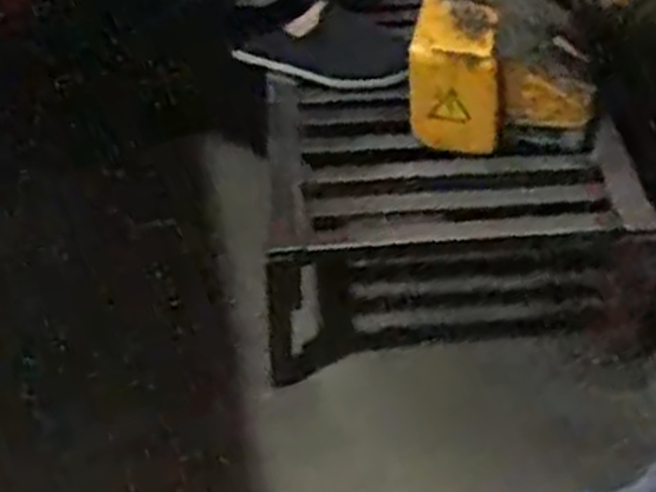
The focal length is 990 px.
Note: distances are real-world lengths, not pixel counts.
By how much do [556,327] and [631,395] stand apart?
0.135 metres

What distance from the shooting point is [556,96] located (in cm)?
118.6

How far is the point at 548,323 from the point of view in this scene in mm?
1378

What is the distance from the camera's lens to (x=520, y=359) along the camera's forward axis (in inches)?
53.91

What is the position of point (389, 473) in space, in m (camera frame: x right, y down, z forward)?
(0.083, 0.308, 1.346)

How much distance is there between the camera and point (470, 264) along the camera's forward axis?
1.358 metres

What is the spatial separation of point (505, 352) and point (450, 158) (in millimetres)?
310

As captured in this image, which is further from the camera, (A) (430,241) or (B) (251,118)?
(B) (251,118)

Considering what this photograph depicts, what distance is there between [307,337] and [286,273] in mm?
138

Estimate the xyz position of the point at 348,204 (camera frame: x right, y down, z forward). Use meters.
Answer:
(0.025, -0.049, 1.172)

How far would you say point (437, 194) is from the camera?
118.3 centimetres

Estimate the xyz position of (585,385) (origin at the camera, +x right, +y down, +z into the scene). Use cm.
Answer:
(35.3, 19.2, 134.7)

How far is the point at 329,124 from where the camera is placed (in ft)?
4.239

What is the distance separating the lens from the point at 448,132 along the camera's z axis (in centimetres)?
120.9

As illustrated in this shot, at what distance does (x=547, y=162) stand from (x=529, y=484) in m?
0.446

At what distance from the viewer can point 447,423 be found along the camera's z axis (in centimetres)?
135.9

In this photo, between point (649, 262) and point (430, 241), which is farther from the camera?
point (649, 262)

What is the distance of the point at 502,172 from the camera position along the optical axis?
1.203m

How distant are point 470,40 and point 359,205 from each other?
9.22 inches

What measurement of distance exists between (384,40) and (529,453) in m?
0.646

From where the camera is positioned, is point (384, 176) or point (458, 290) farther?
point (458, 290)
